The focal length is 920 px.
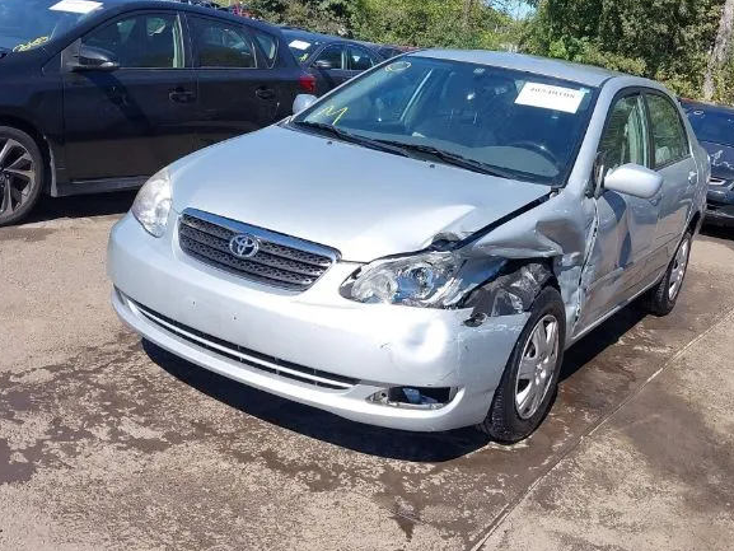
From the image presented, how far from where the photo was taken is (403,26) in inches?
1668

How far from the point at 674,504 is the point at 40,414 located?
270cm

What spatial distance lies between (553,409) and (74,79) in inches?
159

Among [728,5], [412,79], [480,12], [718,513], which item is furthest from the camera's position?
[480,12]

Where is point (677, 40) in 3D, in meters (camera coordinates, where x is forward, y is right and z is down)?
(29.58, 10.08, -7.65)

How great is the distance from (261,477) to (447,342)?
903mm

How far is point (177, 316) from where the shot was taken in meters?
3.83

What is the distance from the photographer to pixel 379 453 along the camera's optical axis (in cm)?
397

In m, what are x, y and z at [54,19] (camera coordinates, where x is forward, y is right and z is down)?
(6.68, -2.24, -1.83)

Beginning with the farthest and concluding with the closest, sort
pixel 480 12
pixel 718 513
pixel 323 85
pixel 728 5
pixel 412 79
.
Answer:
pixel 480 12, pixel 728 5, pixel 323 85, pixel 412 79, pixel 718 513

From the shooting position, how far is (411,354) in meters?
3.46

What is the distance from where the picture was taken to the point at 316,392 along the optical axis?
3.60m

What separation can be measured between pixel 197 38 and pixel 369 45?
798cm

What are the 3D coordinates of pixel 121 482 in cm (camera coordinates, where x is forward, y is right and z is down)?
(345, -90, 76)

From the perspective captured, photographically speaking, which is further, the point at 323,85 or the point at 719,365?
the point at 323,85

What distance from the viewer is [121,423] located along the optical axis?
12.8 ft

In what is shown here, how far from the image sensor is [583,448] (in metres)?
4.32

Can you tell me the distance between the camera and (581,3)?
105 ft

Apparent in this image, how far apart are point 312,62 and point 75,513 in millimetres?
10723

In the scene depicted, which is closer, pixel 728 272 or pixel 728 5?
pixel 728 272

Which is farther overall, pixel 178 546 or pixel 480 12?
pixel 480 12

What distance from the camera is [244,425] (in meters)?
4.03

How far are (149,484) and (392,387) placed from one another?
973 mm
